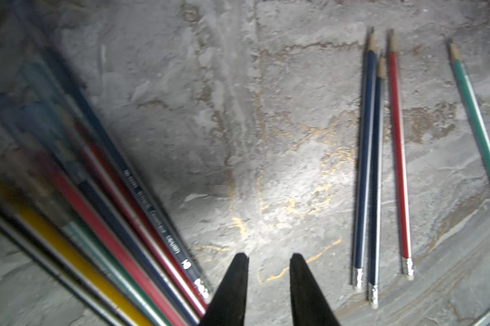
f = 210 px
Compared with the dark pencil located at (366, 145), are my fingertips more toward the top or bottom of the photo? Bottom
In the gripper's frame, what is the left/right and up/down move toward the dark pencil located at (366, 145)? 7.0 centimetres to the right and 2.1 centimetres up
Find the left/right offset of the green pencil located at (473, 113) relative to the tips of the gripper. 16.2 centimetres to the right
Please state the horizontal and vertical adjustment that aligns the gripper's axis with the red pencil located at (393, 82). 9.0 centimetres to the right and 5.9 centimetres up
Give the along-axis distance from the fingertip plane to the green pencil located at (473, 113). Roughly 9.9 centimetres
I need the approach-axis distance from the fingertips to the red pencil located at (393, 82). Roughly 9.5 centimetres
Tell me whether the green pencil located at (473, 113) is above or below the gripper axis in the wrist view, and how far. 3.5 centimetres up
